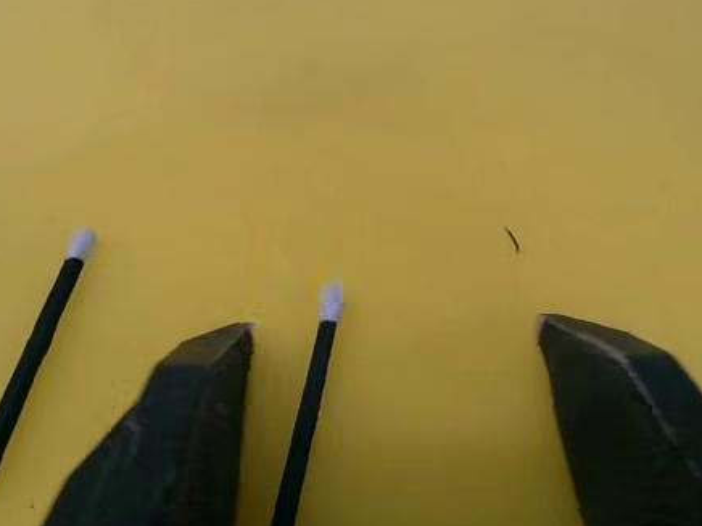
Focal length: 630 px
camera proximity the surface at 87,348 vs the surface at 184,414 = surface at 184,414
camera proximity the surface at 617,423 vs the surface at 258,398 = surface at 617,423
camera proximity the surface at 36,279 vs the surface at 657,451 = surface at 657,451
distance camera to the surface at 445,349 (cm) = 10.8
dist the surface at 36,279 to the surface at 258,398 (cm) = 4.9
